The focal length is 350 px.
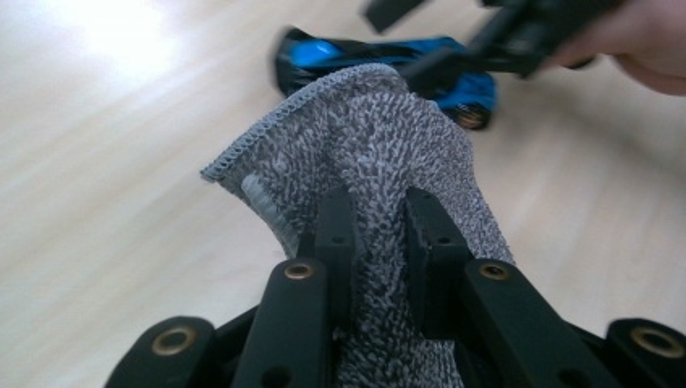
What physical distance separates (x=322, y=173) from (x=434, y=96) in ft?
0.44

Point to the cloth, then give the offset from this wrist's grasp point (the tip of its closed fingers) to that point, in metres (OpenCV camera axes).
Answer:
[381, 138], offset (0.002, -0.025, -0.005)

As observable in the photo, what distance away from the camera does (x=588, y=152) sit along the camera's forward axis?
246 mm

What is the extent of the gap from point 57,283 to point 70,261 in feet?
0.04

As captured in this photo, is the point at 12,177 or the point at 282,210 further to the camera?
the point at 12,177

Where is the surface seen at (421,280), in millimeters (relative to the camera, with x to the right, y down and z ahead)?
(17, 19, 78)

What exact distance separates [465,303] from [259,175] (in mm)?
69

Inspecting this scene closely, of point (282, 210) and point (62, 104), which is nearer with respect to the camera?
point (282, 210)

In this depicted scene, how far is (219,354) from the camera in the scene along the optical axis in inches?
2.41

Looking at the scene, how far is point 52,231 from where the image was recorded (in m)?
0.17

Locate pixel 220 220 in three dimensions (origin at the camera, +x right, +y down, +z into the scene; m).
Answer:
(-0.066, 0.014, 0.188)

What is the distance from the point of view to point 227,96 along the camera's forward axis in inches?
8.84

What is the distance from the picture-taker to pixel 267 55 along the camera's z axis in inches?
9.63

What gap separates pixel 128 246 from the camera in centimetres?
17.5

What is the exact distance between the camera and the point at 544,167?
0.771 feet

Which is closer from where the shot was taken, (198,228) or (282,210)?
(282,210)

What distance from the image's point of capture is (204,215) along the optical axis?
188mm

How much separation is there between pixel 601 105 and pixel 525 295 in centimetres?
27.9
